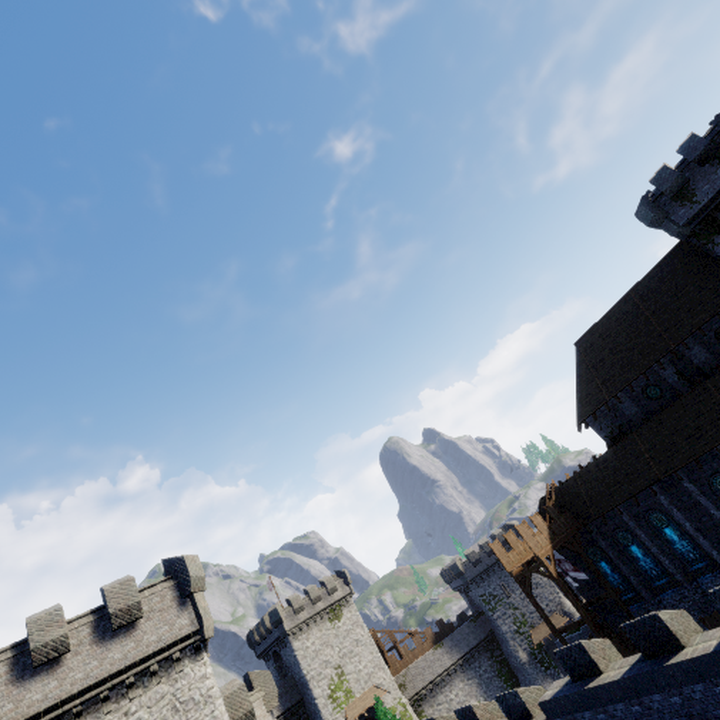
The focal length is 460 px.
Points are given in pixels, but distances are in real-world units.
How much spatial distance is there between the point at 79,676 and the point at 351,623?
44526 millimetres

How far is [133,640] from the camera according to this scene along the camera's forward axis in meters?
20.5

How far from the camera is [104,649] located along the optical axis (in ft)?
65.1

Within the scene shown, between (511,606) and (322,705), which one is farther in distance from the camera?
(511,606)

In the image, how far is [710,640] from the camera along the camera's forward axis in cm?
1286

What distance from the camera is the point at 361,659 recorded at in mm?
55507

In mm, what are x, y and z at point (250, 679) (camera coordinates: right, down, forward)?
(-6540, 18569, 27060)

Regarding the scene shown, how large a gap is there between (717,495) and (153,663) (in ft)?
110

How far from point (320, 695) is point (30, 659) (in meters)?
41.6

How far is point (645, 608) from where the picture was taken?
1351 inches

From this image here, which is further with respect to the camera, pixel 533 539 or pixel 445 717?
pixel 533 539

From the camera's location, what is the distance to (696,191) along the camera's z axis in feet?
99.7

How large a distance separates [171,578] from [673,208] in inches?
1494

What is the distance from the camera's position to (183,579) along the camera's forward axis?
22724mm

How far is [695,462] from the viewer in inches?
1201

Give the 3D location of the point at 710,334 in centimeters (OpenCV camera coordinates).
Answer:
(2306, -180, 3168)

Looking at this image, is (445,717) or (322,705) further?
(322,705)

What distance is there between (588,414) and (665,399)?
540cm

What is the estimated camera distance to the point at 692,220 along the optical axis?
30.9 meters

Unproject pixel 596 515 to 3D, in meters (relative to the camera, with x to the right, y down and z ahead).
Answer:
(17.50, 11.51, 35.79)

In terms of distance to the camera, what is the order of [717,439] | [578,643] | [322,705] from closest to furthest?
[578,643]
[717,439]
[322,705]

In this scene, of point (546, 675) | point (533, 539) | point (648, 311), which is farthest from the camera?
point (546, 675)

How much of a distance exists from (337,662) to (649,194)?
56.0 metres
